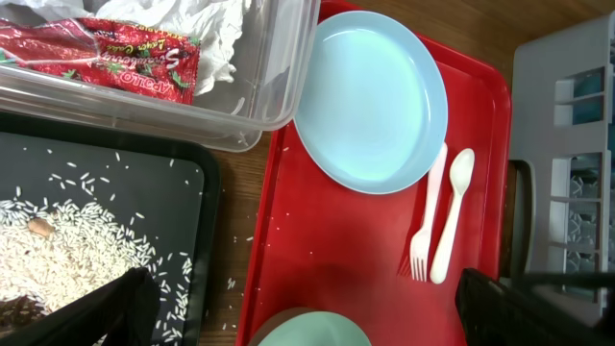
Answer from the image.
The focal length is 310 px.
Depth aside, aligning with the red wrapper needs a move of 0.12 meters left and 0.05 meters up.
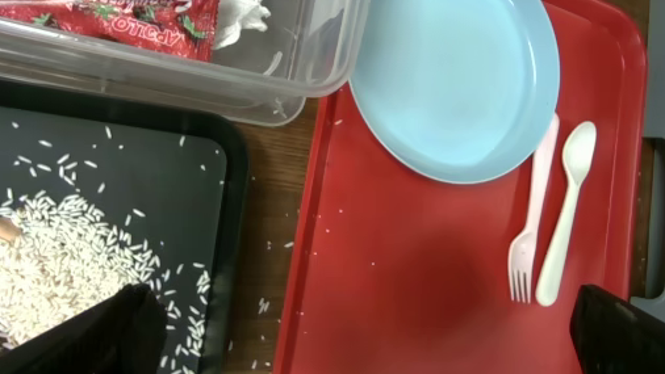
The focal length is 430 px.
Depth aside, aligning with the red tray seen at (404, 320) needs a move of 0.03 meters right and 0.17 meters down.
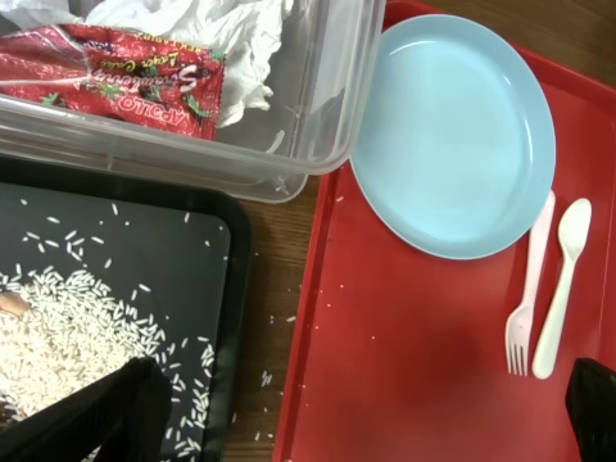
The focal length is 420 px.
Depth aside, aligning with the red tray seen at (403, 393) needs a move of 0.03 meters right and 0.17 meters down.
